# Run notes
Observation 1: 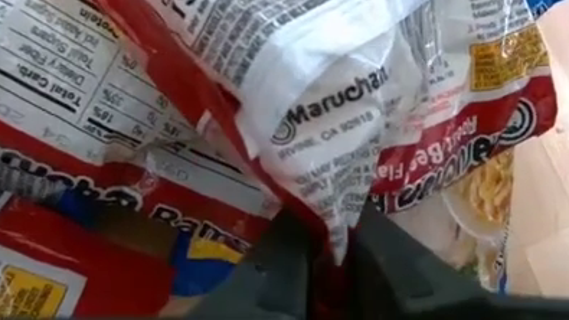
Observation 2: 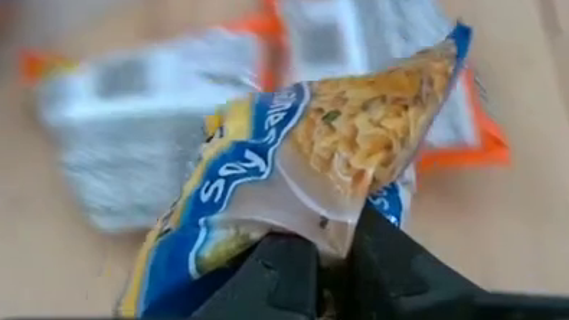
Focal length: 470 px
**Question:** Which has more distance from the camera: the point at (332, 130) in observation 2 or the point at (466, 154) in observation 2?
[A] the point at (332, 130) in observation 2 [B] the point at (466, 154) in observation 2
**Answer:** [B]

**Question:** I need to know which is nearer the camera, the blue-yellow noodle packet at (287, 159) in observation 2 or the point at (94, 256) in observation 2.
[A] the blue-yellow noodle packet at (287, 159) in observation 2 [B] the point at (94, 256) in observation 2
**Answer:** [A]

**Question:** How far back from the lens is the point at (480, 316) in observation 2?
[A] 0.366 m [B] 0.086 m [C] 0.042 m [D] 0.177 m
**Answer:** [C]

